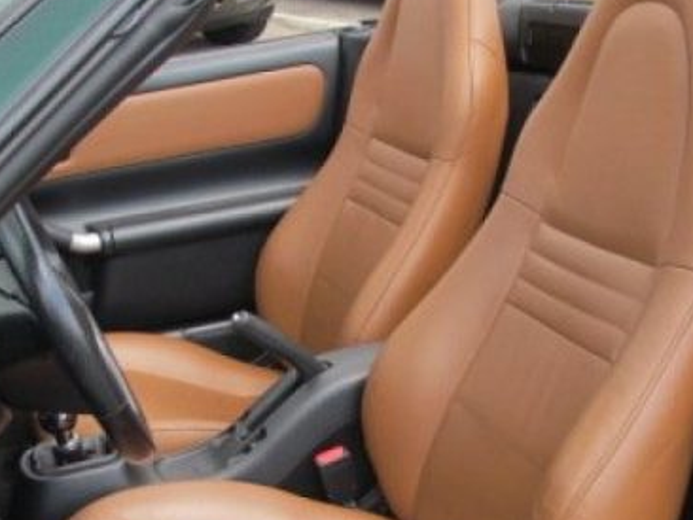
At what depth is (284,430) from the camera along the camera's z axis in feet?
7.25

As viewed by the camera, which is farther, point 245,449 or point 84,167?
point 84,167

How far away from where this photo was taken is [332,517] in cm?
205

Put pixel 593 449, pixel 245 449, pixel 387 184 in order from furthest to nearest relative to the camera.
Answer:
pixel 387 184 → pixel 245 449 → pixel 593 449

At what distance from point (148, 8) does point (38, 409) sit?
0.70 metres

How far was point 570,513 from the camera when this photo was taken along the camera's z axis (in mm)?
1587

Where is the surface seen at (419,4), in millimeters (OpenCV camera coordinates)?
(143, -498, 2629)

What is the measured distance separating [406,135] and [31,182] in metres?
1.39

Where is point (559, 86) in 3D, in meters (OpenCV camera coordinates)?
(0.31, -0.25, 1.96)

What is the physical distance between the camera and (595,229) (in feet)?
5.92

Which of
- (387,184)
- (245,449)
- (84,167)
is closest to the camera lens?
(245,449)

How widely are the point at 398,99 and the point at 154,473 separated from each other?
96cm

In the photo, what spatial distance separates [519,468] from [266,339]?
80 cm

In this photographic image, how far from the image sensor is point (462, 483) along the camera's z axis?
74.3 inches

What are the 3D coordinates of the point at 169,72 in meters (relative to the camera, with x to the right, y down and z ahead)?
(-0.43, -0.45, 3.22)

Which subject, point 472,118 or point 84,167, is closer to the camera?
point 472,118

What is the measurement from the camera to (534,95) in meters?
2.62

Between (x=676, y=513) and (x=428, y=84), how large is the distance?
115 centimetres

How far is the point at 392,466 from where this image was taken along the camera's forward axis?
2.08 metres

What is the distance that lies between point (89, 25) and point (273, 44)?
1.96 metres

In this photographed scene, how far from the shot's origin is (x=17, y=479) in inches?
83.5

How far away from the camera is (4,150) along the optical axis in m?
1.31
